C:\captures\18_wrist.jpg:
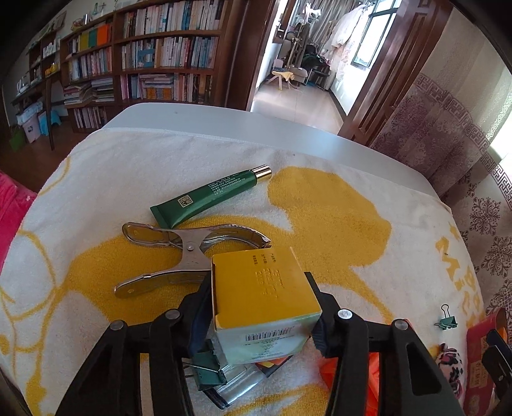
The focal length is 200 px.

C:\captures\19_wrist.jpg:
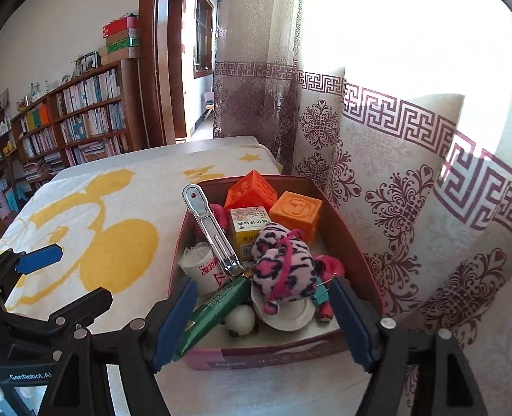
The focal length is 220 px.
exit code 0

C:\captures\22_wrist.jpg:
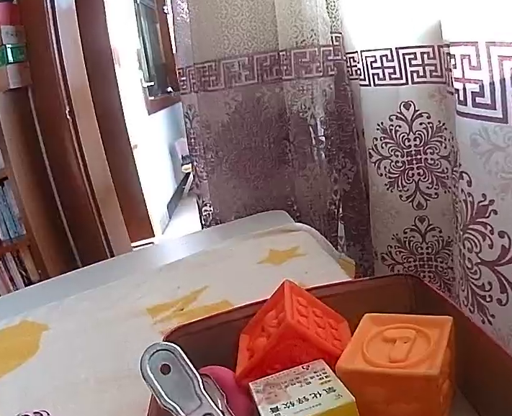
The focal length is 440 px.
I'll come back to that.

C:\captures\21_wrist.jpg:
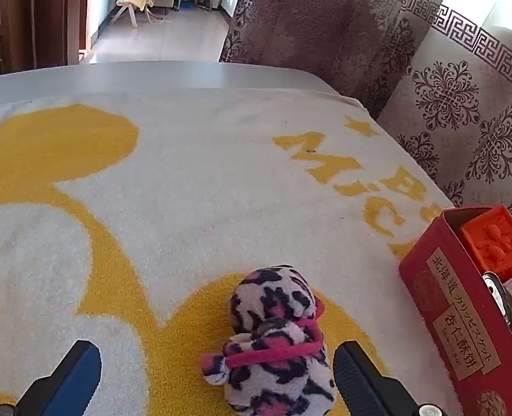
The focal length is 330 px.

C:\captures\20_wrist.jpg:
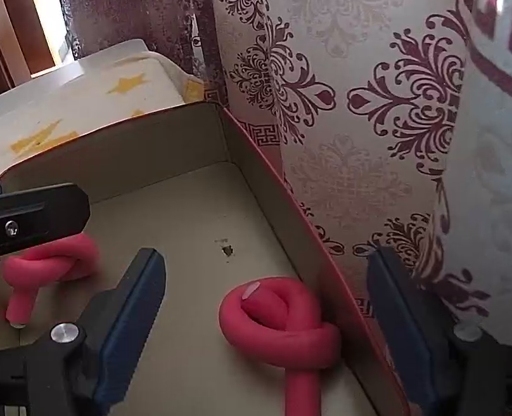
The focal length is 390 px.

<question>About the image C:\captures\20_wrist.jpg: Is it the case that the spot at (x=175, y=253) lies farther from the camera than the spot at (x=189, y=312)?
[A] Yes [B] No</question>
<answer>A</answer>
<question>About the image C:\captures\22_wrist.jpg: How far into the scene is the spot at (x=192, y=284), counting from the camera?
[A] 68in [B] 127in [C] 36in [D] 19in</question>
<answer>D</answer>
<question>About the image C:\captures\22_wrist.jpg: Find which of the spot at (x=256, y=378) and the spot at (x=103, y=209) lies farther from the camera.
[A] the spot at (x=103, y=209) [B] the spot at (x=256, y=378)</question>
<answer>A</answer>
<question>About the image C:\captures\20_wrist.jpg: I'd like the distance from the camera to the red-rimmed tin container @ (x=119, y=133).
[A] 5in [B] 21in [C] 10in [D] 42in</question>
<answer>C</answer>
